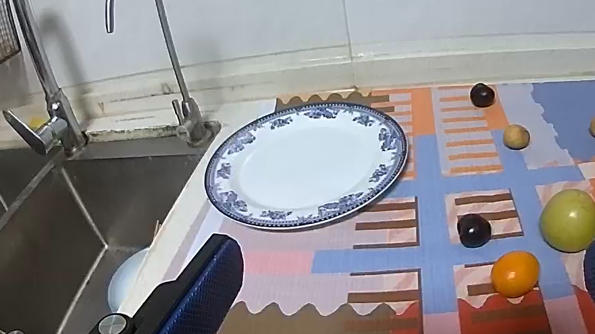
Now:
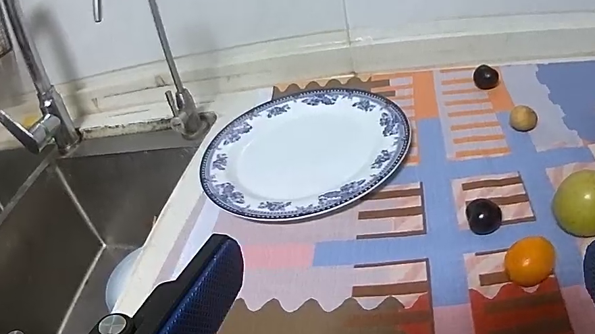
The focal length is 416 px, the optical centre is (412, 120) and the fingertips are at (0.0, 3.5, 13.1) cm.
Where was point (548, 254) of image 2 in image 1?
[533, 267]
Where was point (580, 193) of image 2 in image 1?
[566, 211]
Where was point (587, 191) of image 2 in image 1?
[573, 210]
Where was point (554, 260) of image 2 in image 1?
[538, 274]
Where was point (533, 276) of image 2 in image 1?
[518, 288]
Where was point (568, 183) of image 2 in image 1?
[556, 201]
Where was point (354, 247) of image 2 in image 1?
[351, 256]
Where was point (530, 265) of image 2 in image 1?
[515, 278]
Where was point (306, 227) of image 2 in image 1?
[306, 236]
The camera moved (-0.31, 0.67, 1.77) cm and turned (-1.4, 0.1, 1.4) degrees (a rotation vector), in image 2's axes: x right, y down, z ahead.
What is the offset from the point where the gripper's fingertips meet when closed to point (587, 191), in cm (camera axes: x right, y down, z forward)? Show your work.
Same point in image 1: (573, 210)
Lens distortion: too large to triangulate
Depth by eye ≈ 27.2 cm
Right of the camera ≈ 12.3 cm
Down from the camera ≈ 5.1 cm
Offset = (right, down, depth) − fingertips = (12.3, 5.1, 27.2) − (0.0, 3.5, 13.1) = (12.3, 1.6, 14.1) cm
Between the fingers? no
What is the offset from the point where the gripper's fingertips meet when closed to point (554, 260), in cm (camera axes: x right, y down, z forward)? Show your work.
Same point in image 1: (538, 274)
Lens distortion: significant, but it mostly cancels in the depth
With the camera's turn undone = (538, 274) rotated by (1.4, -0.1, -1.4) degrees = (540, 259)
Disparity in x = 540 − 554 = -14 px
Pixels from centre = 540 − 412 = 128 px
Depth = (focal length × move right − pixels from centre × move ahead) ÷ disparity = (416 × (-0.31) − 128 × 1.77) ÷ (-14) = (-128.96 − 226.56) ÷ (-14) = -355.52 ÷ (-14) = 25.4 cm
Right of the camera ≈ 9.4 cm
Down from the camera ≈ 9.3 cm
Offset = (right, down, depth) − fingertips = (9.4, 9.3, 25.4) − (0.0, 3.5, 13.1) = (9.4, 5.8, 12.3) cm
Between the fingers? no
